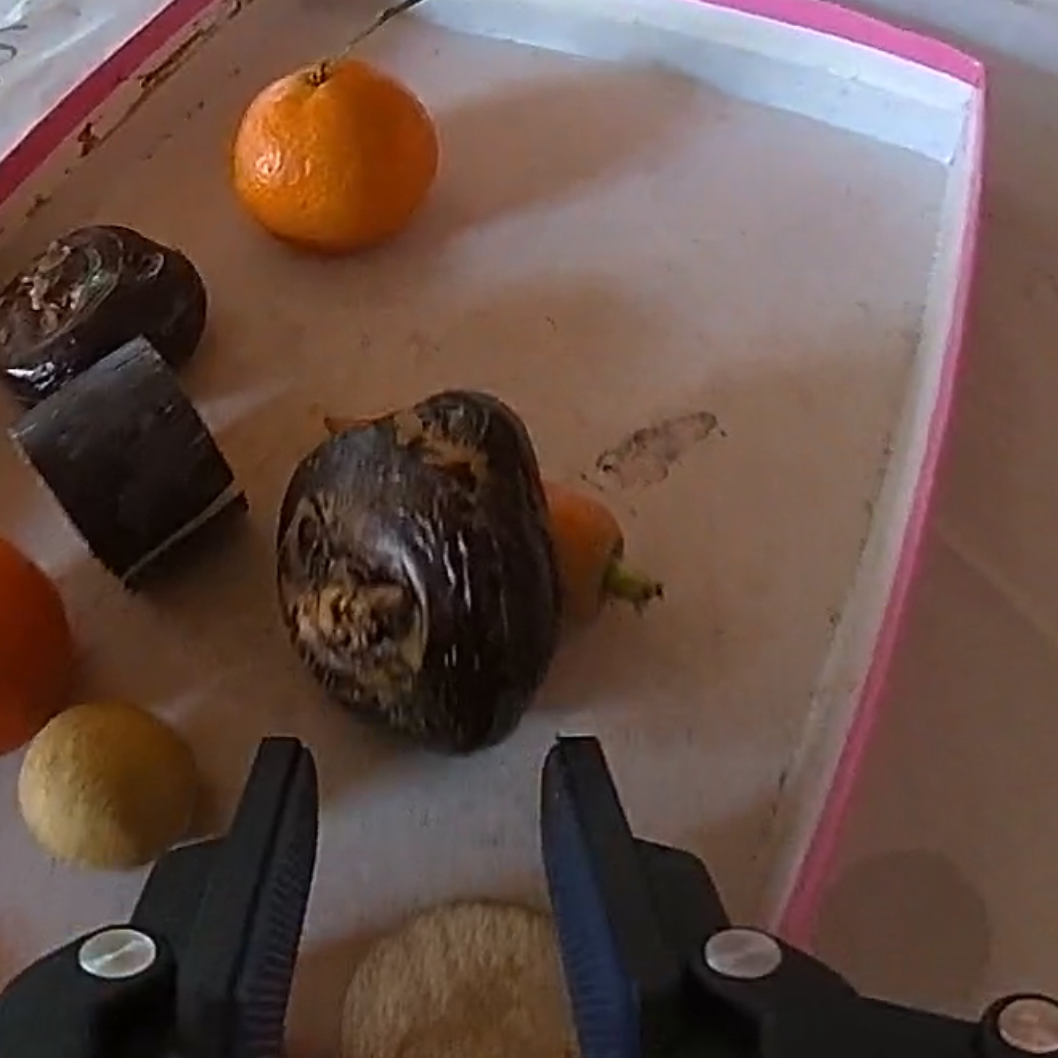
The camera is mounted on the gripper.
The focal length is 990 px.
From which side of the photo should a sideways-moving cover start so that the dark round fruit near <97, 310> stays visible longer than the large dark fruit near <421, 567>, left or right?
right
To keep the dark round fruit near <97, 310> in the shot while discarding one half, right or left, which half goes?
right
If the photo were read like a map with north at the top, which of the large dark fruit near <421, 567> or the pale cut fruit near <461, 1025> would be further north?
the large dark fruit
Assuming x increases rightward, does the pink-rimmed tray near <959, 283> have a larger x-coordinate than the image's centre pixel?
yes
